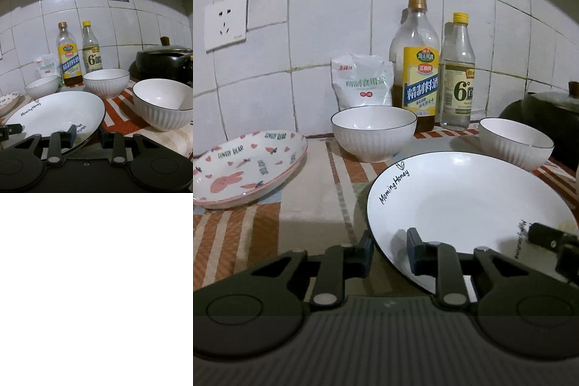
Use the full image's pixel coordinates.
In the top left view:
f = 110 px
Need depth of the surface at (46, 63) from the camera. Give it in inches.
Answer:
16.3 inches.
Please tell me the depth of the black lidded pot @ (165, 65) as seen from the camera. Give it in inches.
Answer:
11.6 inches.
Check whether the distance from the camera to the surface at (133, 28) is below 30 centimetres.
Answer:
No.
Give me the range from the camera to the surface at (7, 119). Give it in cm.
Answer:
24.5 centimetres.
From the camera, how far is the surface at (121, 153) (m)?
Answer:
0.062 metres.
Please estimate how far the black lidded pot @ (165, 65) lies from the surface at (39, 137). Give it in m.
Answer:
0.370 metres.
